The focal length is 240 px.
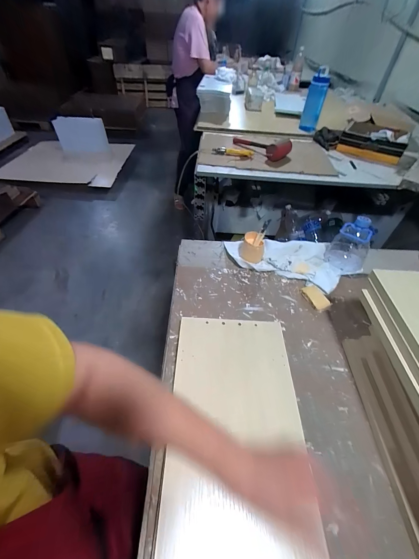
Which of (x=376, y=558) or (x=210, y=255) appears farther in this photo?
(x=210, y=255)

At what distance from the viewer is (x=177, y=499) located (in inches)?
12.43

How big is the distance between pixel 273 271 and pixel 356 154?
1105mm

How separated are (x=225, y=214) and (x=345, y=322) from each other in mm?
1253

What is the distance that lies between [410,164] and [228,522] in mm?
1608

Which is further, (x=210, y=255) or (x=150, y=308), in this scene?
(x=150, y=308)

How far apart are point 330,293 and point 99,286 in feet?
6.62

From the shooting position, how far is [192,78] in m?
1.96

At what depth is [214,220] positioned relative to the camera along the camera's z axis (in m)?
1.72

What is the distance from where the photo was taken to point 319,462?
0.36 meters

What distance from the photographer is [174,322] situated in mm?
512

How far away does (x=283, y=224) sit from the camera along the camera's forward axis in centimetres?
161.1

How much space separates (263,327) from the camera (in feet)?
1.58

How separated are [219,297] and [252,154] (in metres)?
0.93

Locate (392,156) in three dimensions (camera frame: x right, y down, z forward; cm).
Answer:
(91.6, -61.6, 122.7)

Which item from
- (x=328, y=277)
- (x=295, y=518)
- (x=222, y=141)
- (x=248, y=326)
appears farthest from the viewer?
(x=222, y=141)

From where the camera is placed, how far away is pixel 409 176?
109.9 cm

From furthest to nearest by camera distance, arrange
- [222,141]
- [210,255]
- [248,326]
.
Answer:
[222,141] → [210,255] → [248,326]

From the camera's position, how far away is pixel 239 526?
303mm

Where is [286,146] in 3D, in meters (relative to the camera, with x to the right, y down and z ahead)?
(0.365, -0.628, 1.153)

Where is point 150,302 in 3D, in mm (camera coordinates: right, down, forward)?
(-388, 154, 1608)

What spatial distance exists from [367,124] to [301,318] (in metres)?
1.52

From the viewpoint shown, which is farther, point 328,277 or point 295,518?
point 328,277
